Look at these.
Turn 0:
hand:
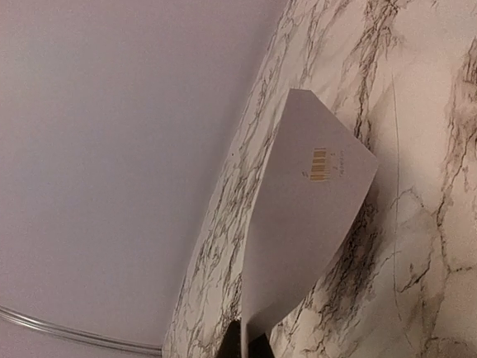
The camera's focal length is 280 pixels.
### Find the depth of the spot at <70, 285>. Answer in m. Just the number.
0.642

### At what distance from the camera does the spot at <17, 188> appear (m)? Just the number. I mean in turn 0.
0.546

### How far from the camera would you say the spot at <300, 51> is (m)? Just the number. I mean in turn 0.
0.400

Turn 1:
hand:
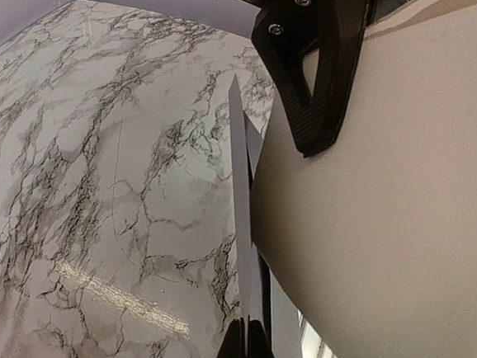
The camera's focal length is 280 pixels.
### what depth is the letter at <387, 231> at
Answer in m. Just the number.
0.071

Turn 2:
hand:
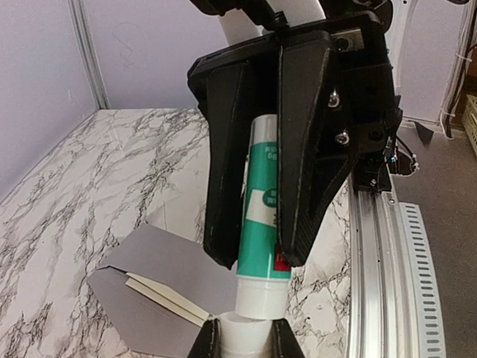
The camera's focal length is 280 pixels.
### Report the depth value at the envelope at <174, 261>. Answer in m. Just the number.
0.355

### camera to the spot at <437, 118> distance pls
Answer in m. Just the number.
0.594

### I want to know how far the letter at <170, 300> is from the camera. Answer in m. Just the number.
0.298

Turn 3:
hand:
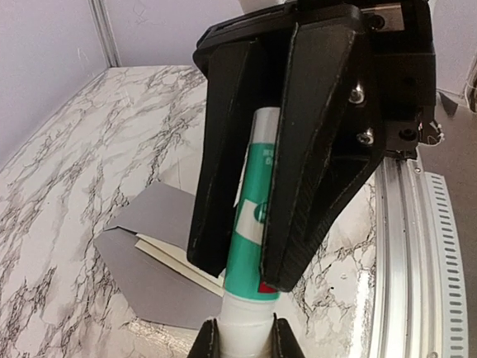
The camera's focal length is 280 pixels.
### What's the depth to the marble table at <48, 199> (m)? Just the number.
0.385

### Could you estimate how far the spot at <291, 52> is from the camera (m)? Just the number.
0.078

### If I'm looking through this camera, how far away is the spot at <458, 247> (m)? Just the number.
0.278

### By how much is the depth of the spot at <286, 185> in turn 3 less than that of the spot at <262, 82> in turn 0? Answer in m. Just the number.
0.462

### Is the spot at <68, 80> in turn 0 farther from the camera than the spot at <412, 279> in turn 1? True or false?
True

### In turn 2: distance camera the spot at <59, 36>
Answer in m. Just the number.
0.605

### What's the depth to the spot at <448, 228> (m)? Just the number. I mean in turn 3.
0.299

